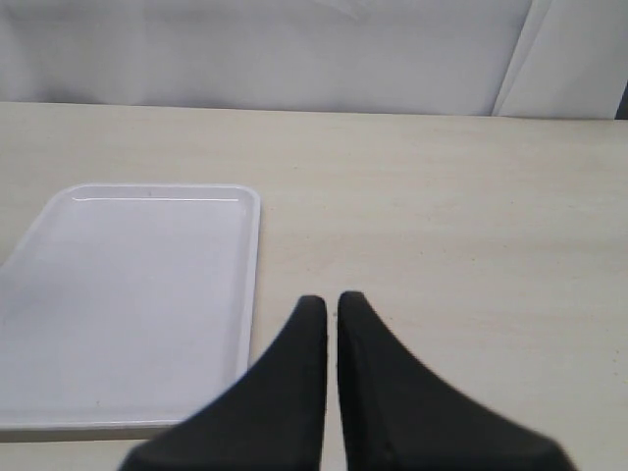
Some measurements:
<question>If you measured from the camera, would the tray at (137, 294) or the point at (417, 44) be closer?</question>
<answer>The tray at (137, 294).</answer>
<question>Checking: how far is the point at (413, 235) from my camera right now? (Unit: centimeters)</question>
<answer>Approx. 46.7 centimeters.</answer>
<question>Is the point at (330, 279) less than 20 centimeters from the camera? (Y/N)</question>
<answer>N.</answer>
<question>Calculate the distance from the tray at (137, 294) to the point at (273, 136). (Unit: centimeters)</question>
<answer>Approx. 31.7 centimeters.</answer>
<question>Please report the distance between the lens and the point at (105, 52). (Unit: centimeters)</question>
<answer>Approx. 66.5 centimeters.</answer>
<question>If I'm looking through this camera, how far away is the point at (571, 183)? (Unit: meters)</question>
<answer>Approx. 0.563 meters.</answer>
